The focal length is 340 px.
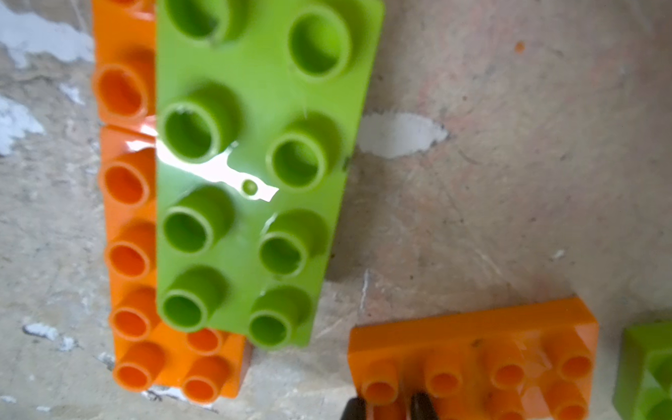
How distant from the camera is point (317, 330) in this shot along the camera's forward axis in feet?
0.32

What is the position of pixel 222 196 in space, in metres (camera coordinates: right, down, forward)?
(-0.019, -0.002, 0.063)

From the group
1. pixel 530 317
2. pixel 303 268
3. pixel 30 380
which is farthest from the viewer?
pixel 30 380

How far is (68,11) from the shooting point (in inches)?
2.94

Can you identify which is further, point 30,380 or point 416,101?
point 30,380

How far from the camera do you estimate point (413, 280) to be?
0.09 meters

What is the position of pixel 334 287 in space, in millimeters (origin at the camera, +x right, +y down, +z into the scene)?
(0, 19, 91)

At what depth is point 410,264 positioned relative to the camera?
86mm

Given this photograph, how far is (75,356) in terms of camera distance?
11.2 centimetres

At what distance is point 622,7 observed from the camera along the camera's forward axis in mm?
59

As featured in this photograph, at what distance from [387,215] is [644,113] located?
0.06 metres

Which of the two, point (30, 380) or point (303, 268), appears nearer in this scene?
point (303, 268)

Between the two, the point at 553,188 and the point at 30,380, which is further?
the point at 30,380

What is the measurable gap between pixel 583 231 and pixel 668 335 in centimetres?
3.8

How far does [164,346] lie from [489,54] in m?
0.10

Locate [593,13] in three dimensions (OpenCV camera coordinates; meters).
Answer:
(0.050, -0.035, 0.060)

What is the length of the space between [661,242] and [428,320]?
62mm

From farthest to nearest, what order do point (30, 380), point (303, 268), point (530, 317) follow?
point (30, 380) → point (530, 317) → point (303, 268)

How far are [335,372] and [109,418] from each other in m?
0.08

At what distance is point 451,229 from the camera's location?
81mm

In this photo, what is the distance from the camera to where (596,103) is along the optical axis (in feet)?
0.22

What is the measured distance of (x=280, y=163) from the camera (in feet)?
0.18

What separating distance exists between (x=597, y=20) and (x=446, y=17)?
0.097 feet
